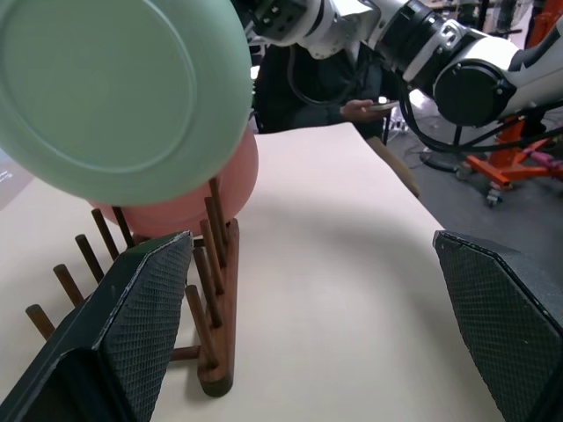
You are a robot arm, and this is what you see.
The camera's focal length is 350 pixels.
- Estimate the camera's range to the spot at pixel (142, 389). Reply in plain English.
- The camera sees the spot at pixel (142, 389) at a depth of 0.067 meters.
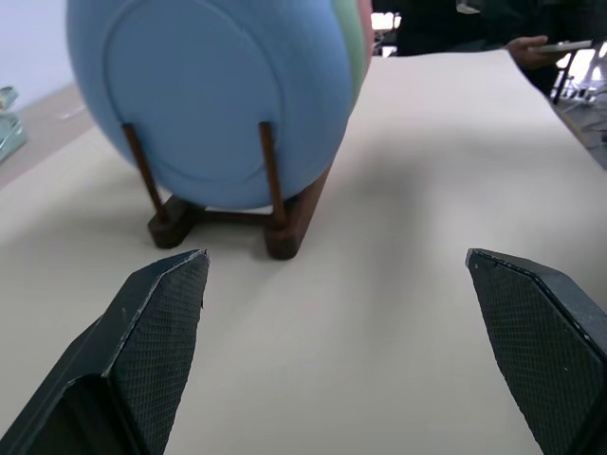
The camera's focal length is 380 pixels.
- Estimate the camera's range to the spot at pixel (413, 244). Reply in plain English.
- The camera sees the spot at pixel (413, 244) at a depth of 0.277 meters.
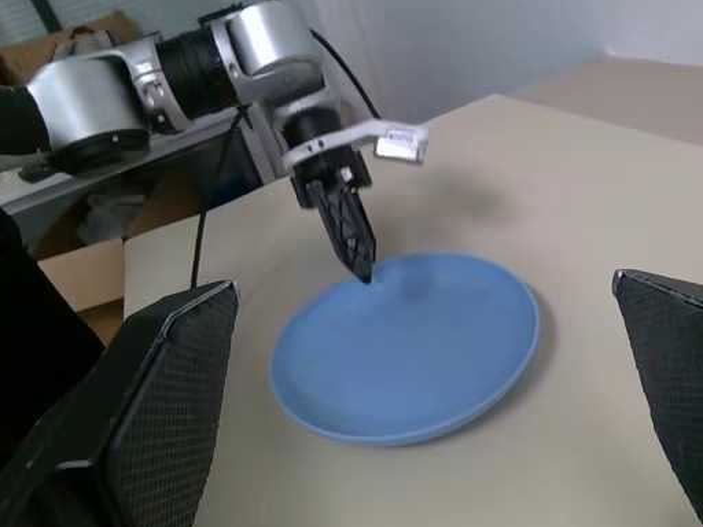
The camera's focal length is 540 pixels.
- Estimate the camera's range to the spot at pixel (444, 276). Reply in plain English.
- The camera sees the spot at pixel (444, 276) at a depth of 0.424 meters.
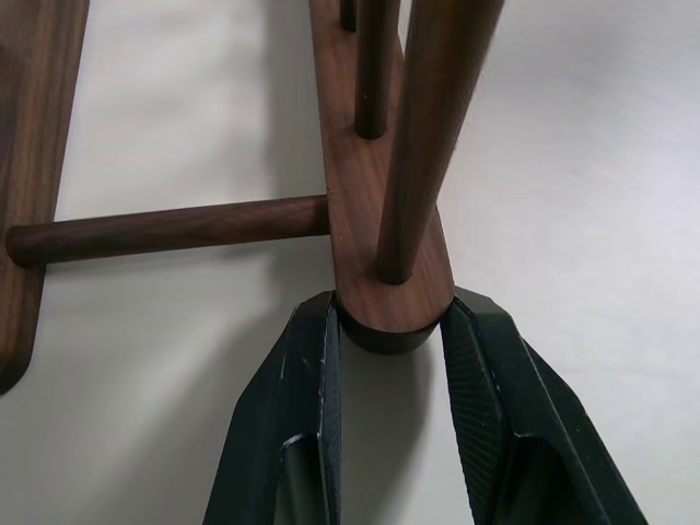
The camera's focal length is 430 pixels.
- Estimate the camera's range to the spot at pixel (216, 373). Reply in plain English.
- The camera sees the spot at pixel (216, 373) at a depth of 0.110 meters.
